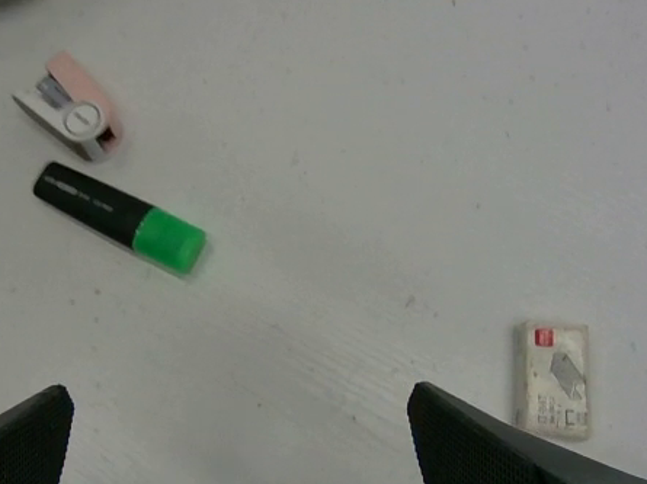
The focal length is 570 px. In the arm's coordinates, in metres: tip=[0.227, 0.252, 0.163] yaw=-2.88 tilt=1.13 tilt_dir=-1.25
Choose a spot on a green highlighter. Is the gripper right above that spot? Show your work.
Green highlighter: at (115, 214)
Going straight down, the gripper lands at: (280, 419)
Offset right in the picture ≈ -0.086 m
Offset up in the picture ≈ 0.110 m
Picture right, in the arm's axes = (cos(yaw), sin(yaw)) = (cos(-2.88), sin(-2.88)) = (-0.966, -0.259)
Picture up, in the arm's axes = (-sin(yaw), cos(yaw)) = (0.259, -0.966)
Move = offset right × picture right + offset up × picture up = -0.086 × (-0.966, -0.259) + 0.110 × (0.259, -0.966) = (0.112, -0.084) m
Target = tip + move = (0.227, 0.252) + (0.112, -0.084) = (0.339, 0.168) m
Distance to move = √(0.112² + (-0.084)²) = 0.140 m
Lined up (within 0.02 m)? 0.140 ≥ 0.02, so no
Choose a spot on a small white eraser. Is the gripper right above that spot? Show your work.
Small white eraser: at (551, 396)
Going straight down, the gripper lands at: (280, 419)
Offset right in the picture ≈ 0.131 m
Offset up in the picture ≈ 0.009 m
Picture right, in the arm's axes = (cos(yaw), sin(yaw)) = (cos(-2.88), sin(-2.88)) = (-0.966, -0.259)
Picture up, in the arm's axes = (-sin(yaw), cos(yaw)) = (0.259, -0.966)
Move = offset right × picture right + offset up × picture up = 0.131 × (-0.966, -0.259) + 0.009 × (0.259, -0.966) = (-0.124, -0.043) m
Target = tip + move = (0.227, 0.252) + (-0.124, -0.043) = (0.103, 0.209) m
Distance to move = √((-0.124)² + (-0.043)²) = 0.131 m
Lined up (within 0.02 m)? 0.131 ≥ 0.02, so no
